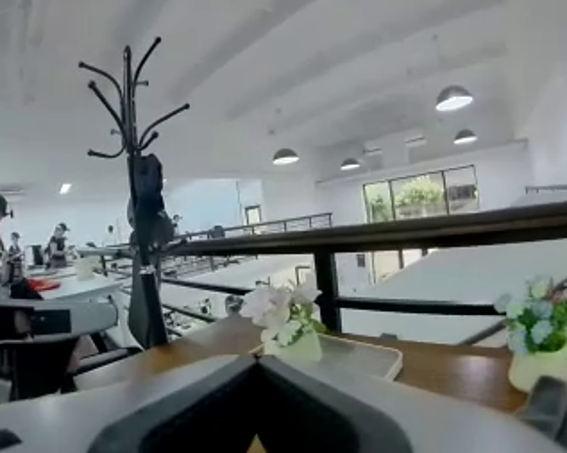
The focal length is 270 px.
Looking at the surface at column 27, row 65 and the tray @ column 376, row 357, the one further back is the surface at column 27, row 65.
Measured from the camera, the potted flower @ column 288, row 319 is 0.5 metres away.
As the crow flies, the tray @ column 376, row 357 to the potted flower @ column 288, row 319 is 0.2 metres.
